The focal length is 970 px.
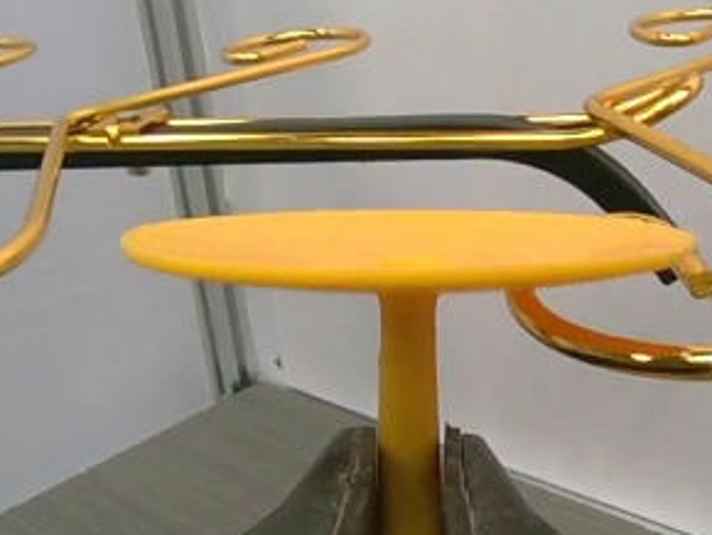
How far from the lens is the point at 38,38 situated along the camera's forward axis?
658 millimetres

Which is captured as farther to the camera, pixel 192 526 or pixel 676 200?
pixel 192 526

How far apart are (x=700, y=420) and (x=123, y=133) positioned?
363 millimetres

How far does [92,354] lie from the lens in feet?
2.36

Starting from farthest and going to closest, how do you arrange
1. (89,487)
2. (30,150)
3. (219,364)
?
(219,364)
(89,487)
(30,150)

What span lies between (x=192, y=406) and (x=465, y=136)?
591 millimetres

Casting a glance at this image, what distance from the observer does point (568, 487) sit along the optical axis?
577 millimetres

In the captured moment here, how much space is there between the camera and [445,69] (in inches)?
22.06

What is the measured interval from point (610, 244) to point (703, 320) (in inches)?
15.62

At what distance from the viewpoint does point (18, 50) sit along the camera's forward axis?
410 mm

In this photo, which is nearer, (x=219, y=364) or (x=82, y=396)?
(x=82, y=396)

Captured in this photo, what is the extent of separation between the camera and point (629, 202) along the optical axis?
22.9cm

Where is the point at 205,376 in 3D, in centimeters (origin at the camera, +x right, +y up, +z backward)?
(-12.2, -9.0, -79.1)

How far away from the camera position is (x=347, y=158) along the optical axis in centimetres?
25.1

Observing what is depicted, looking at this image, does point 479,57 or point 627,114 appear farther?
point 479,57

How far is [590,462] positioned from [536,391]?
54 millimetres

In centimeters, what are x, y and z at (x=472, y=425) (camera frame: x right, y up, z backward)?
(7.8, -10.6, -63.2)

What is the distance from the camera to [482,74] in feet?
1.78

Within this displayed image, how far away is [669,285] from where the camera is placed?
1.628 feet

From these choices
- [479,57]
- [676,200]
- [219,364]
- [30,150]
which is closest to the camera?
[30,150]

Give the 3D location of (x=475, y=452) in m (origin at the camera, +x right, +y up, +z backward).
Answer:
(0.016, -0.025, -0.127)

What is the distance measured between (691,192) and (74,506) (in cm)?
41.7

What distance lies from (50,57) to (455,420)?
36.3cm
